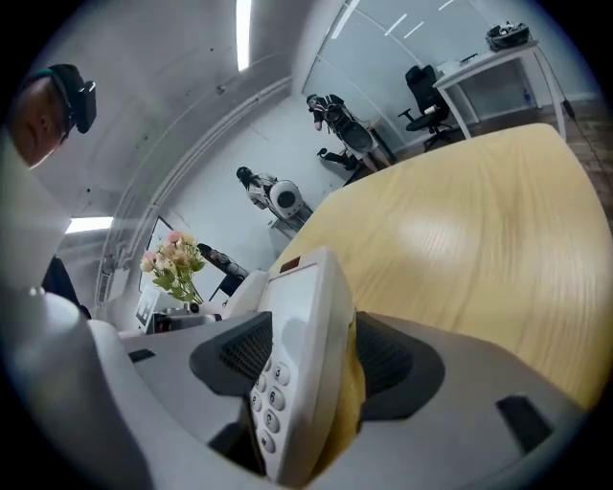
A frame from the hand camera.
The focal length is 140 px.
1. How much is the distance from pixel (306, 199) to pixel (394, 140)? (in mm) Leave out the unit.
2310
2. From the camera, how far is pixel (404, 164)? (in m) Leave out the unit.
0.250
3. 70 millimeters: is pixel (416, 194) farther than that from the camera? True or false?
True
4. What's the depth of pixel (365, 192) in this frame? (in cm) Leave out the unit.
31.8
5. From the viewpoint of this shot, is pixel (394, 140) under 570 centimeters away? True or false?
True
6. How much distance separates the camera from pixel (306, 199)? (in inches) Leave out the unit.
131.6
